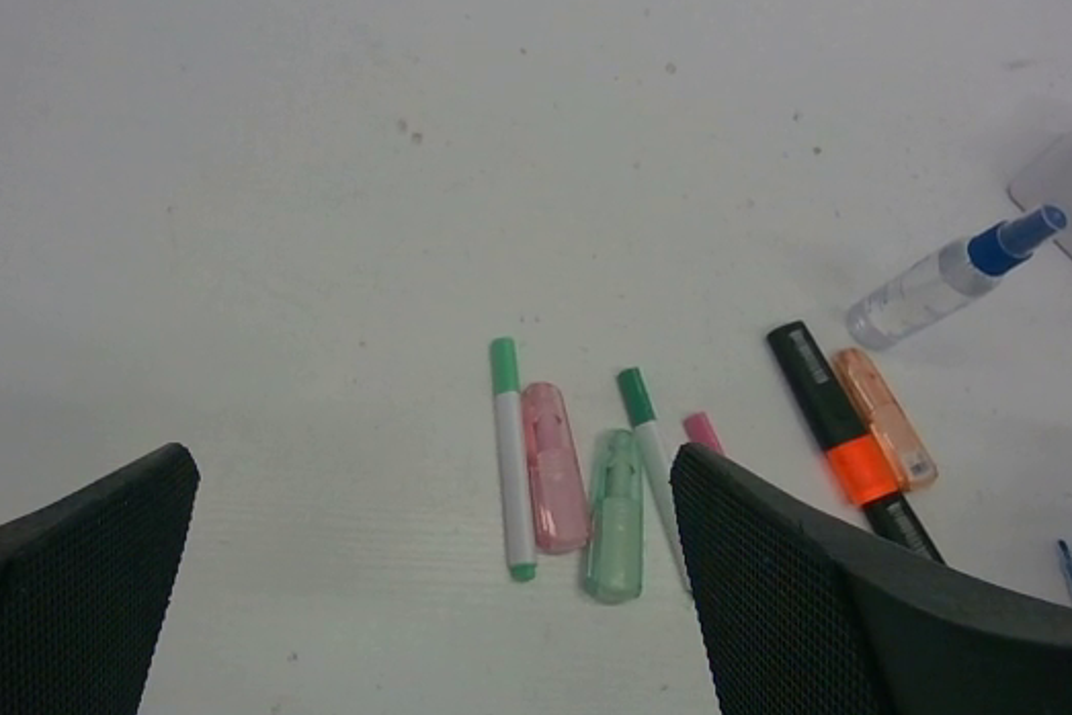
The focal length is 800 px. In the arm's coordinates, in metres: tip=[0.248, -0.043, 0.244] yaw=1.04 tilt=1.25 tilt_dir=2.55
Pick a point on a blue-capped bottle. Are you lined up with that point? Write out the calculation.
Blue-capped bottle: pixel (962, 269)
Going straight down, the gripper lands at: (357, 620)
Gap right in the image ~ 0.285 m
Gap up in the image ~ 0.160 m
Image right, in the arm's axes = (cos(yaw), sin(yaw)) = (cos(1.04), sin(1.04)) = (0.506, 0.862)
Image up, in the arm's axes = (-sin(yaw), cos(yaw)) = (-0.862, 0.506)
Move = gap right * image right + gap up * image up = 0.285 * (0.506, 0.862) + 0.160 * (-0.862, 0.506) = (0.006, 0.327) m
Target = tip + move = (0.248, -0.043) + (0.006, 0.327) = (0.254, 0.284) m
Length of the move = sqrt(0.006**2 + 0.327**2) = 0.327 m
Lined up (within 0.02 m)? 0.327 >= 0.02, so no
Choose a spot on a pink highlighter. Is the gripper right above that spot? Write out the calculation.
Pink highlighter: pixel (562, 515)
Going straight down, the gripper lands at: (357, 620)
Gap right in the image ~ 0.095 m
Gap up in the image ~ 0.049 m
Image right, in the arm's axes = (cos(yaw), sin(yaw)) = (cos(1.04), sin(1.04)) = (0.506, 0.862)
Image up, in the arm's axes = (-sin(yaw), cos(yaw)) = (-0.862, 0.506)
Move = gap right * image right + gap up * image up = 0.095 * (0.506, 0.862) + 0.049 * (-0.862, 0.506) = (0.006, 0.107) m
Target = tip + move = (0.248, -0.043) + (0.006, 0.107) = (0.254, 0.064) m
Length of the move = sqrt(0.006**2 + 0.107**2) = 0.107 m
Lined up (within 0.02 m)? 0.107 >= 0.02, so no
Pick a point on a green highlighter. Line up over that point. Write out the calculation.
Green highlighter: pixel (611, 580)
Going straight down, the gripper lands at: (357, 620)
Gap right in the image ~ 0.119 m
Gap up in the image ~ 0.019 m
Image right, in the arm's axes = (cos(yaw), sin(yaw)) = (cos(1.04), sin(1.04)) = (0.506, 0.862)
Image up, in the arm's axes = (-sin(yaw), cos(yaw)) = (-0.862, 0.506)
Move = gap right * image right + gap up * image up = 0.119 * (0.506, 0.862) + 0.019 * (-0.862, 0.506) = (0.044, 0.112) m
Target = tip + move = (0.248, -0.043) + (0.044, 0.112) = (0.292, 0.069) m
Length of the move = sqrt(0.044**2 + 0.112**2) = 0.120 m
Already lined up (within 0.02 m)? 0.120 >= 0.02, so no
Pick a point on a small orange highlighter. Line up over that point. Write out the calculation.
Small orange highlighter: pixel (872, 396)
Going straight down, the gripper lands at: (357, 620)
Gap right in the image ~ 0.278 m
Gap up in the image ~ 0.120 m
Image right, in the arm's axes = (cos(yaw), sin(yaw)) = (cos(1.04), sin(1.04)) = (0.506, 0.862)
Image up, in the arm's axes = (-sin(yaw), cos(yaw)) = (-0.862, 0.506)
Move = gap right * image right + gap up * image up = 0.278 * (0.506, 0.862) + 0.120 * (-0.862, 0.506) = (0.037, 0.300) m
Target = tip + move = (0.248, -0.043) + (0.037, 0.300) = (0.285, 0.257) m
Length of the move = sqrt(0.037**2 + 0.300**2) = 0.302 m
Already lined up (within 0.02 m)? 0.302 >= 0.02, so no
